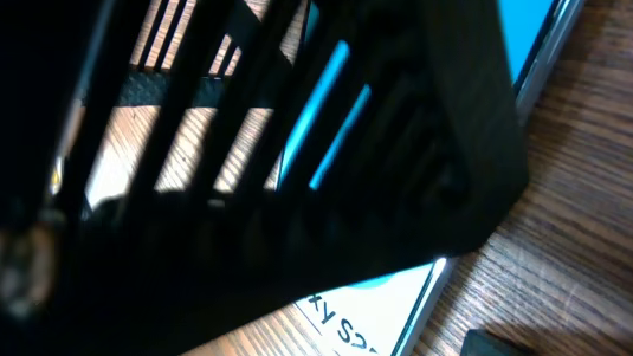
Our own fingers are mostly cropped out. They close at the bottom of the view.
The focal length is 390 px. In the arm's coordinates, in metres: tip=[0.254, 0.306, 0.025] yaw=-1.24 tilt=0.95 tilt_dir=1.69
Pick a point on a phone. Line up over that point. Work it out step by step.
Phone: at (367, 315)
Spot straight below the gripper: (379, 301)
Offset right in the image ≈ -0.004 m
Offset up in the image ≈ -0.007 m
Image right, in the arm's axes = (cos(yaw), sin(yaw)) = (cos(-1.24), sin(-1.24)) = (0.325, -0.946)
Image up, in the arm's axes = (-sin(yaw), cos(yaw)) = (0.946, 0.325)
Move = offset right × image right + offset up × image up = -0.004 × (0.325, -0.946) + (-0.007) × (0.946, 0.325) = (-0.008, 0.002) m
Goal = tip + move = (0.254, 0.306) + (-0.008, 0.002) = (0.246, 0.308) m
Length of the move = √((-0.008)² + 0.002²) = 0.008 m
Lined up to begin with (within 0.02 m)? 0.008 < 0.02, so yes
